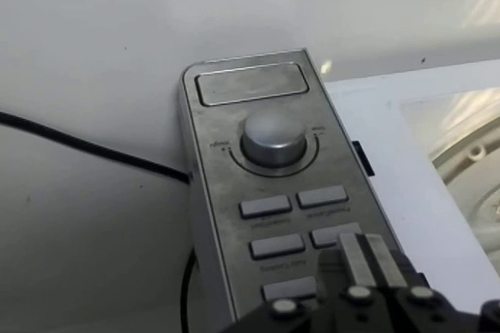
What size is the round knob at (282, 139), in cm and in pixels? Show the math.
Actual span ≈ 3.2 cm
Edge pixels: (240, 139), (306, 139)
Span in the image = 306 - 240 = 66 px
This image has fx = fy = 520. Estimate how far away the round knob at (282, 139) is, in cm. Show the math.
Depth = focal length × actual span / span in the image = 520 × 3.2 / 66 = 25.2 cm
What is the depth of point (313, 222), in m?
0.23
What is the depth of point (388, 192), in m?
0.28
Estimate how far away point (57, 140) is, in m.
0.34
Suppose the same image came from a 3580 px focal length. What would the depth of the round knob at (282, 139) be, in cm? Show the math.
Depth = focal length × actual span / span in the image = 3580 × 3.2 / 66 = 173.6 cm
